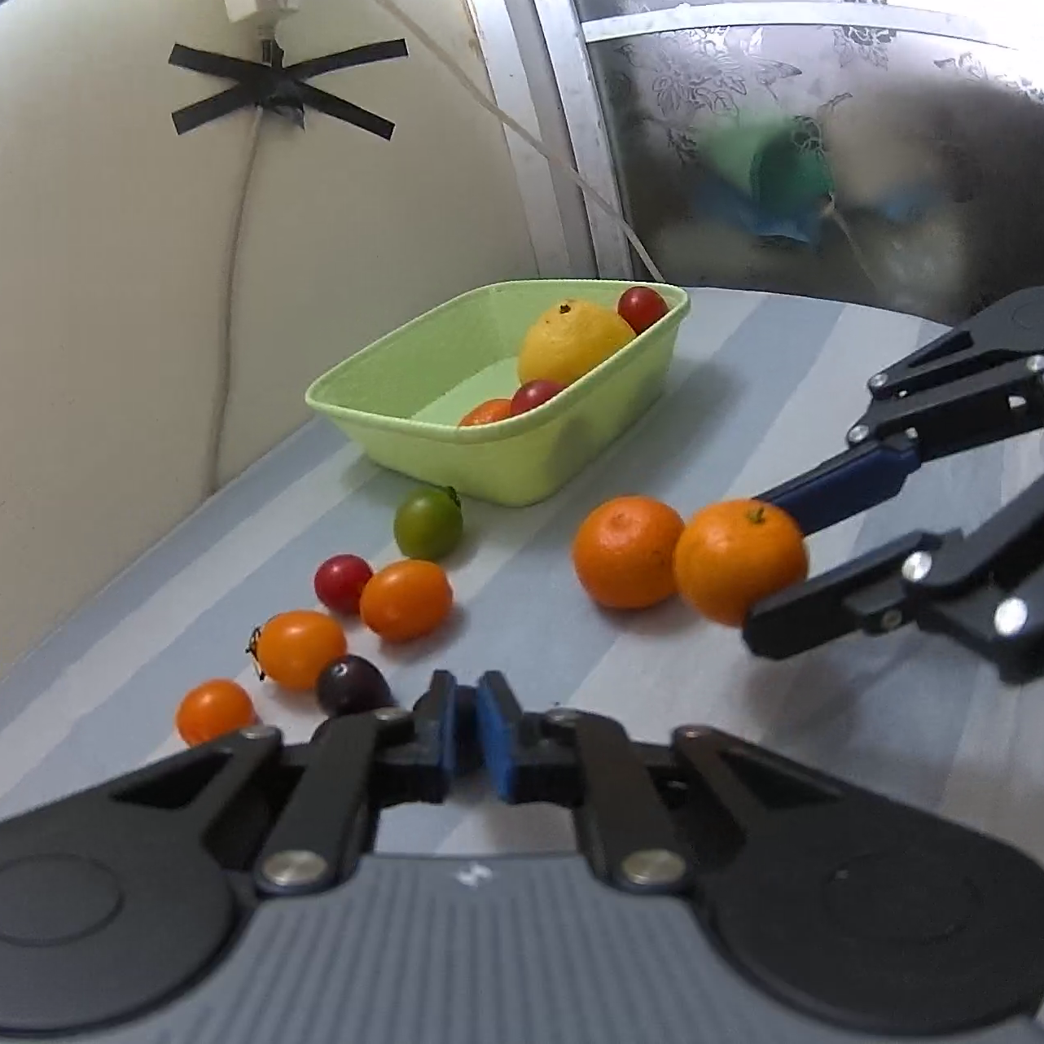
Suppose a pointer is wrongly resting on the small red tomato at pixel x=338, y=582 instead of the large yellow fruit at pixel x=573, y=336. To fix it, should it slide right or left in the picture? right
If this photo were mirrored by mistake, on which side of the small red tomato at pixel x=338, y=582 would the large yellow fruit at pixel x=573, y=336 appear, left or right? left
